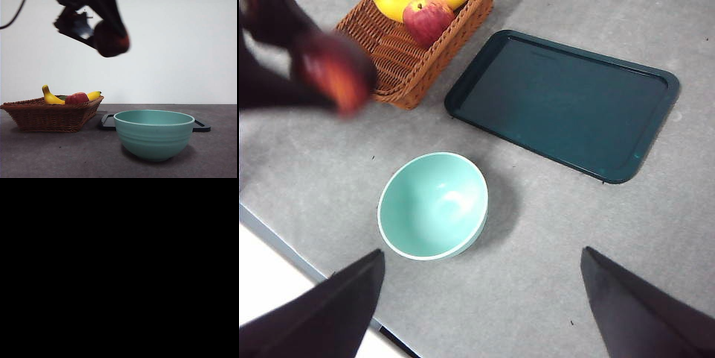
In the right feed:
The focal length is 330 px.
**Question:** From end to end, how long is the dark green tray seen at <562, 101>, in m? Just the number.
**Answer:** 0.274

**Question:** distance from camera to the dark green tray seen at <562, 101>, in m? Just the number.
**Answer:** 0.432

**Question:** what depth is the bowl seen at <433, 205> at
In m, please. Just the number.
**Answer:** 0.408

